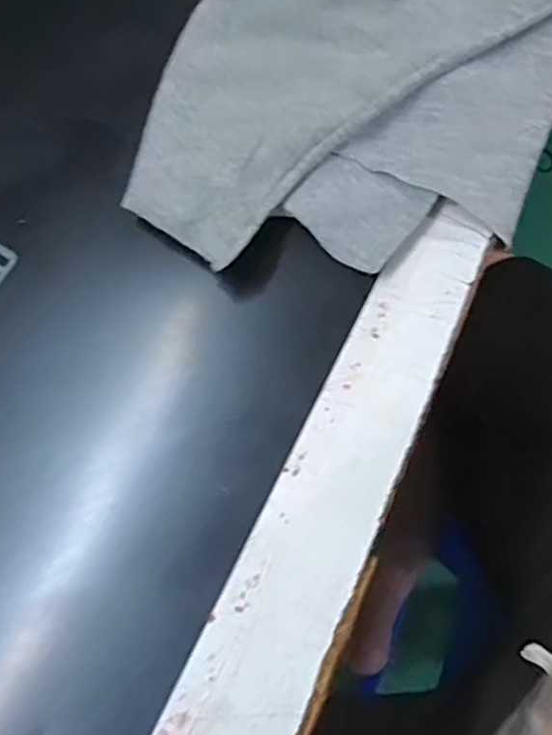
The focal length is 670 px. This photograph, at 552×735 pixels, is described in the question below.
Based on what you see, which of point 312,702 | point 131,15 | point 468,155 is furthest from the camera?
point 131,15

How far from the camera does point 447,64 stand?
0.781ft

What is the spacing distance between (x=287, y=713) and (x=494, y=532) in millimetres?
428

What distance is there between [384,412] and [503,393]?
0.430 metres

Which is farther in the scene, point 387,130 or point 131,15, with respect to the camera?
point 131,15

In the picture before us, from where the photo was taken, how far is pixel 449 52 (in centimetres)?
24.0

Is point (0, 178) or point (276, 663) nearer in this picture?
point (276, 663)

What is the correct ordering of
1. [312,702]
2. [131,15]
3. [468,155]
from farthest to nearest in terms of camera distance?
1. [131,15]
2. [468,155]
3. [312,702]

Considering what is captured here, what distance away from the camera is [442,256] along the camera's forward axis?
0.235 metres

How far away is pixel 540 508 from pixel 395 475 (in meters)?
0.425

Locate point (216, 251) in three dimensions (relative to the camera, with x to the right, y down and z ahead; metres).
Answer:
(-0.019, -0.039, 0.218)

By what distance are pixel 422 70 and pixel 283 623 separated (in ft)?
0.645

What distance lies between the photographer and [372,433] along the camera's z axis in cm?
22.6

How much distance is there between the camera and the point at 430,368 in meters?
0.229

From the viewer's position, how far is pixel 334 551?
22.0cm

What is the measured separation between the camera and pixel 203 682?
0.215 m

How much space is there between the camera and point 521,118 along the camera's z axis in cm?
24.4

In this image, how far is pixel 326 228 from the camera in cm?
23.5

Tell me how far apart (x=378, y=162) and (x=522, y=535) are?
0.449m

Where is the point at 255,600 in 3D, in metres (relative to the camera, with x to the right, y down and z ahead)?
(-0.005, 0.071, 0.219)

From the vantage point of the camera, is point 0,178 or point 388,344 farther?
point 0,178

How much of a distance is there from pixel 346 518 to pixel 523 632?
301 millimetres

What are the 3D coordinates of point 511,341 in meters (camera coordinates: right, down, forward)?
(0.222, -0.026, 0.617)
